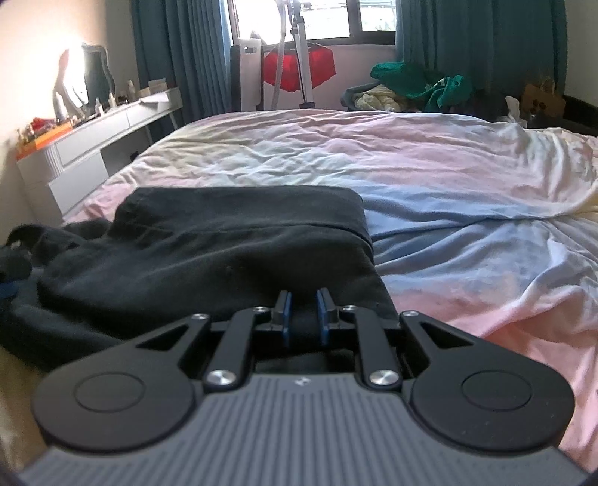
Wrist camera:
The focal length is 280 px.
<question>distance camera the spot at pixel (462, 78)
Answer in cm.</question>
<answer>108.4 cm</answer>
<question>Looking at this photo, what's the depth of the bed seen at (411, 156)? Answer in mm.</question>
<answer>479 mm</answer>
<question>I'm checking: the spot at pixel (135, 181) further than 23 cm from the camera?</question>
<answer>yes</answer>
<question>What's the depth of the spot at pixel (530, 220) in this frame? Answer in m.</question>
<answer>0.294 m</answer>
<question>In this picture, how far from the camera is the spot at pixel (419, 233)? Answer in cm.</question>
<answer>29.7 cm</answer>
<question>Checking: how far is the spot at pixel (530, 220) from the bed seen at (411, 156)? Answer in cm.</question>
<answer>25.2 cm</answer>
